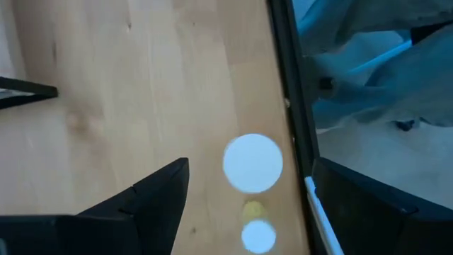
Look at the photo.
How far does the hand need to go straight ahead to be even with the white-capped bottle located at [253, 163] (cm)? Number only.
6.0
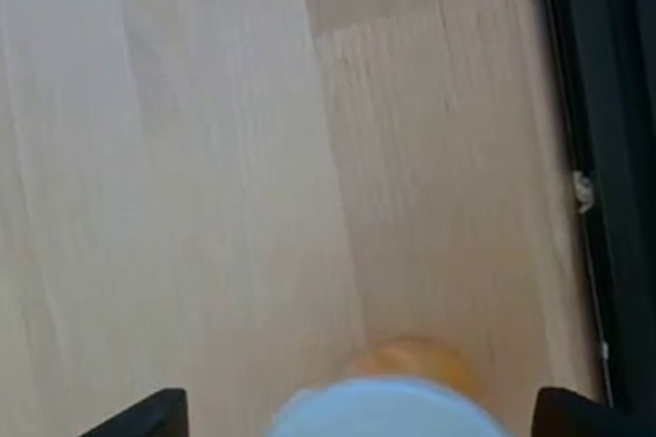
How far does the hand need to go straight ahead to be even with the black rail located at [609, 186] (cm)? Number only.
4.8
